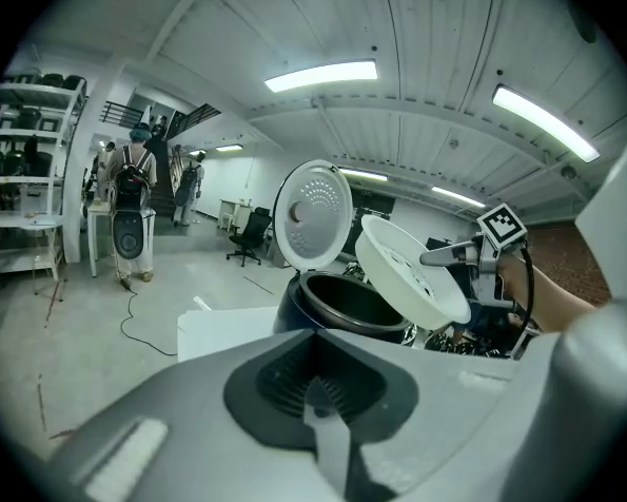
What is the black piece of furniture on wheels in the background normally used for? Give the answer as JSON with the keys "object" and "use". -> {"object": "office chair", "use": "sitting at a desk"}
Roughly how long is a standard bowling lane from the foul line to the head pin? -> A standard bowling lane is about 18 metres (60 feet) from the foul line to the head pin.
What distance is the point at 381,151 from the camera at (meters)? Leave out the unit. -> 2.79
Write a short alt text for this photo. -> Gripper's view of a white dish held over an appliance in a workshop
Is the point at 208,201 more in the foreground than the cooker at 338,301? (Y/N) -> N
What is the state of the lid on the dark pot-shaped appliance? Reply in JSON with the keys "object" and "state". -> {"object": "lid", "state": "open"}
